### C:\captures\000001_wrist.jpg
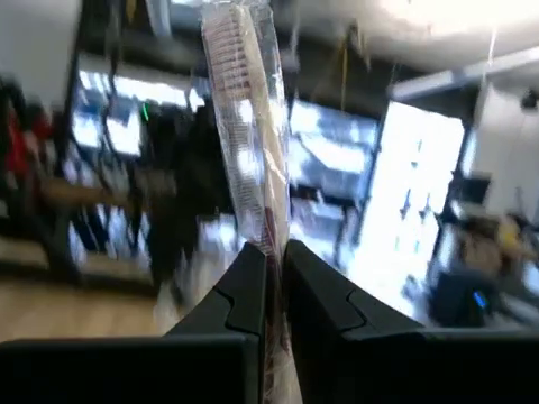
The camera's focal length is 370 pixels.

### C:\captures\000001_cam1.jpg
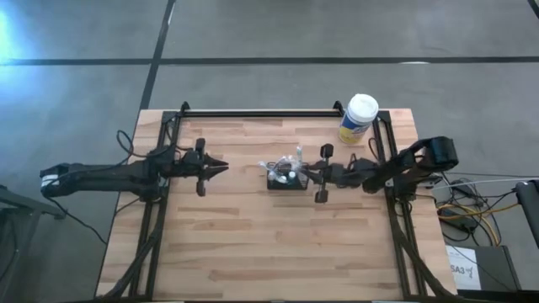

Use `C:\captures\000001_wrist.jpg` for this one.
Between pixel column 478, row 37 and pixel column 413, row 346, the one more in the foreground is pixel column 413, row 346.
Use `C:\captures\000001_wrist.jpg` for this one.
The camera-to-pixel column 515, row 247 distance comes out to 3.1m.
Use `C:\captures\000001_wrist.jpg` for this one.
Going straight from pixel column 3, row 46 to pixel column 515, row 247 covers 4.4m.
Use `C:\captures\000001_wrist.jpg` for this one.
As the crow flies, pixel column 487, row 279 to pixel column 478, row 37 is 2.5m.
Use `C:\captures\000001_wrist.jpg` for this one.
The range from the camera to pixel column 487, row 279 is 3.1m.
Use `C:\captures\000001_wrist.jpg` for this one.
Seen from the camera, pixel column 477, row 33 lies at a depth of 3.9m.
